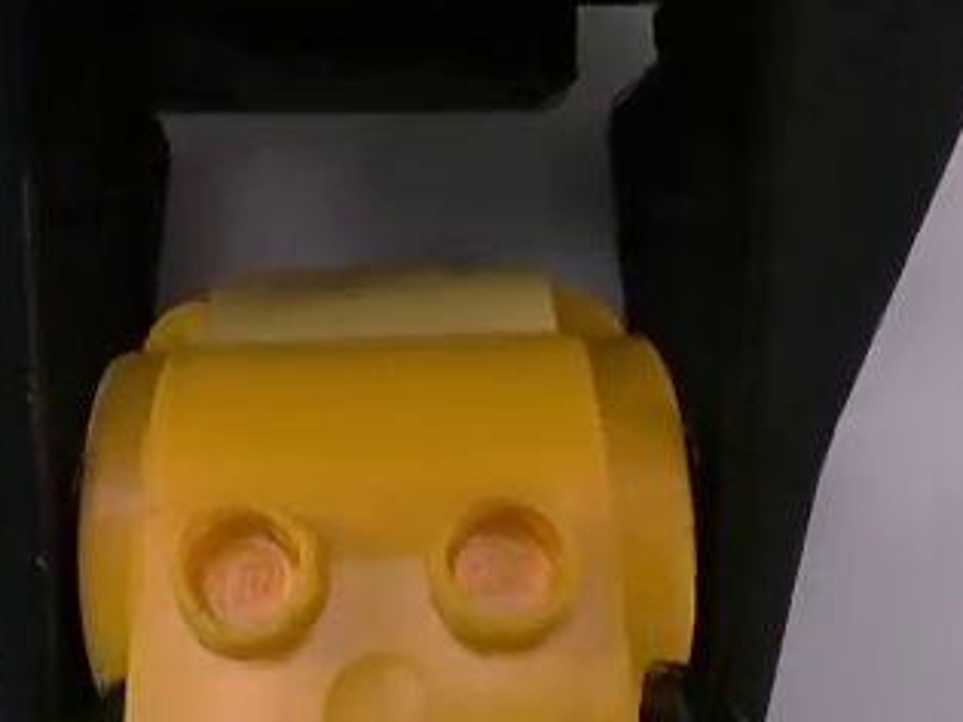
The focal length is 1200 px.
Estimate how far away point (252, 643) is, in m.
0.080
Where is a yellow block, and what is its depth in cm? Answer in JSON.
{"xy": [389, 549], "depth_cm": 8.4}
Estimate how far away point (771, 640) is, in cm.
10.7
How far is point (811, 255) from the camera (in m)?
0.098
